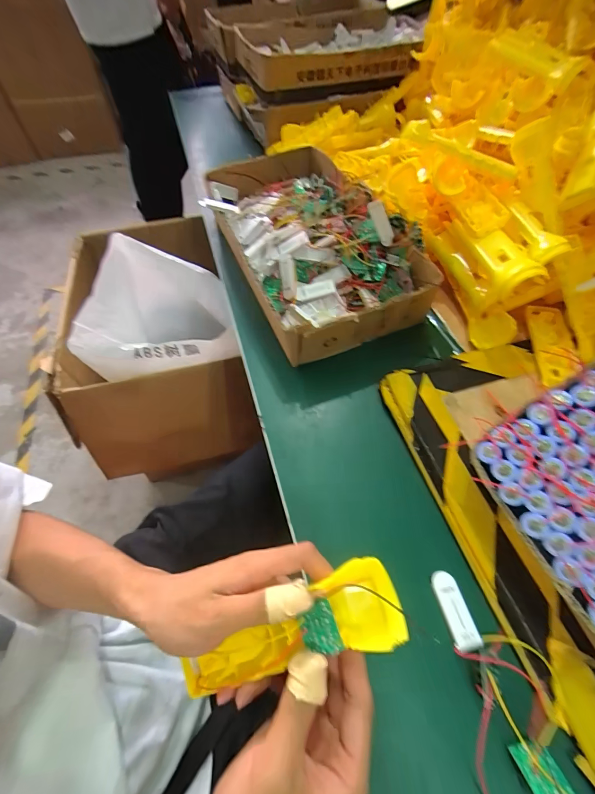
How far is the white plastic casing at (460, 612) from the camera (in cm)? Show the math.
Opposite edges: (440, 570), (472, 652)
True size: about 7.7 cm
Apparent size = sqrt((472 - 440)^2 + (652 - 570)^2) = 88 px
Focal length: about 340 px
Depth = focal length * true size / apparent size = 340 * 7.7 / 88 = 29.8 cm
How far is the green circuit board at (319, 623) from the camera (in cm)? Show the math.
Opposite edges: (316, 599), (335, 655)
True size: about 3.8 cm
Apparent size = sqrt((335 - 316)^2 + (655 - 599)^2) = 59 px
Depth = focal length * true size / apparent size = 340 * 3.8 / 59 = 21.9 cm
